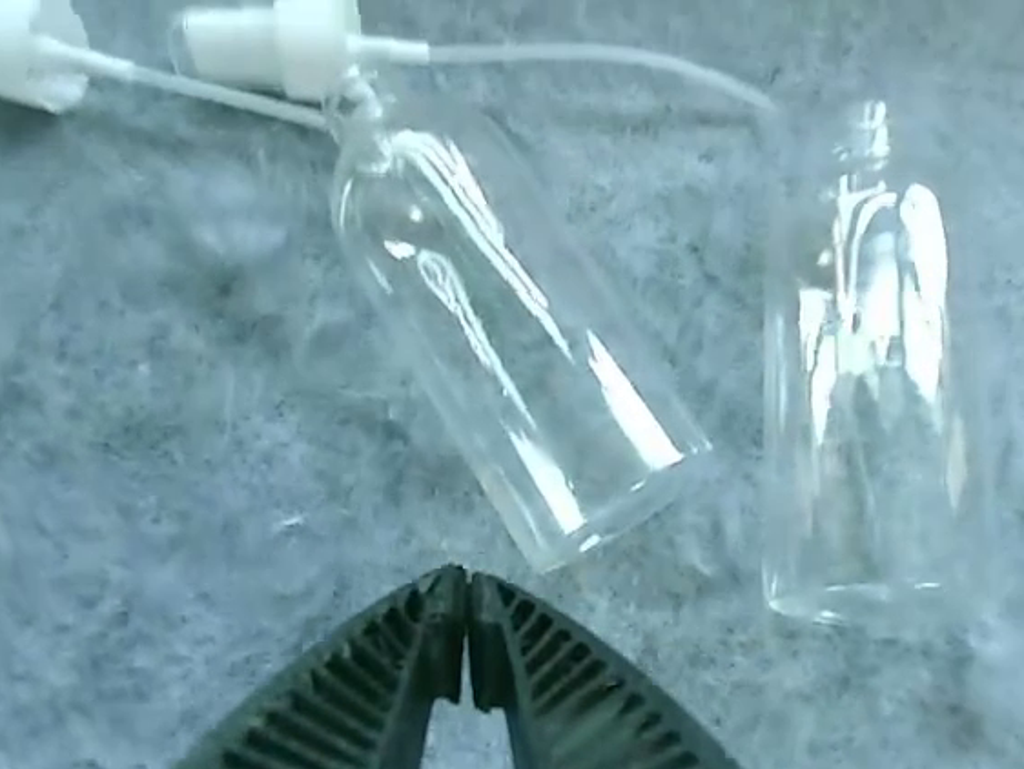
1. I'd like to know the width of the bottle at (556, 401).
About 2 inches
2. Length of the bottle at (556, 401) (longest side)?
About 5 inches
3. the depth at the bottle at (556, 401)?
About 7 inches
